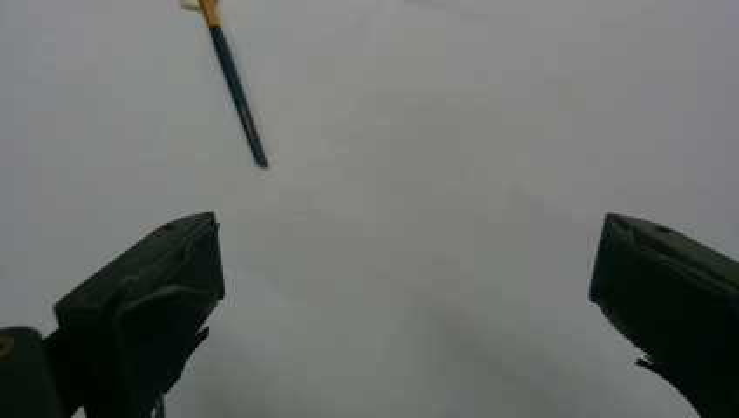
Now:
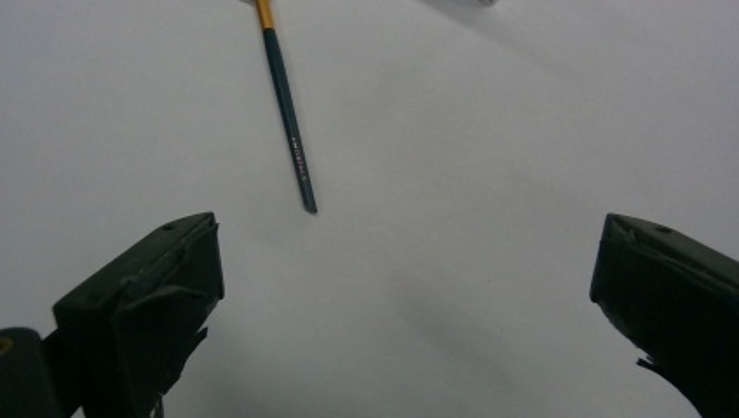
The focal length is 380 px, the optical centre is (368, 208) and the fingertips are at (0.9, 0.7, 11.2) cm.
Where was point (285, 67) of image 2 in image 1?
[231, 54]
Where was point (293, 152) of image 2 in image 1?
[242, 119]
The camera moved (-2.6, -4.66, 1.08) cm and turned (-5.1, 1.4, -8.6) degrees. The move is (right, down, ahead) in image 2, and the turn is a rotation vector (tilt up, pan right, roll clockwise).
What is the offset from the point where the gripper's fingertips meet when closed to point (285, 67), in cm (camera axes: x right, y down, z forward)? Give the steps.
In image 1: (231, 54)
Lens distortion: small
With the camera's turn undone = (231, 54) rotated by (5.1, -1.4, 8.6) degrees = (243, -9)
Disparity in y = -9 − 67 = -76 px
Pixels from centre = -9 − 208 = -217 px
Depth = (focal length × move down − pixels from centre × move ahead) / disparity = (380 × (-4.66) − (-217) × 1.08) / (-76) = (-1770.8 − (-234.36)) / (-76) = -1536.44 / (-76) = 20.2 cm
Right of the camera = (x − centre x) × depth / focal length = (285 − 368) × 20.2 / 380 = -4.4 cm
Down from the camera = (y − centre y) × depth / focal length = (67 − 208) × 20.2 / 380 = -7.5 cm
Offset = (right, down, depth) − fingertips = (-4.4, -7.5, 20.2) − (0.9, 0.7, 11.2) = (-5.3, -8.2, 9.0) cm
Is that point where the fingertips would close? no
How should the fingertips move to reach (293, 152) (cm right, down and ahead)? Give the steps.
In image 1: (242, 119)
Lens distortion: small
With the camera's turn undone = (242, 119) rotated by (5.1, -1.4, 8.6) degrees = (246, 62)
Disparity in y = 62 − 152 = -90 px
Pixels from centre = 62 − 208 = -146 px
Depth = (focal length × move down − pixels from centre × move ahead) / disparity = (380 × (-4.66) − (-146) × 1.08) / (-90) = (-1770.8 − (-157.68)) / (-90) = -1613.12 / (-90) = 17.9 cm
Right of the camera = (x − centre x) × depth / focal length = (293 − 368) × 17.9 / 380 = -3.5 cm
Down from the camera = (y − centre y) × depth / focal length = (152 − 208) × 17.9 / 380 = -2.6 cm
Offset = (right, down, depth) − fingertips = (-3.5, -2.6, 17.9) − (0.9, 0.7, 11.2) = (-4.4, -3.3, 6.7) cm
Is that point where the fingertips would close? no
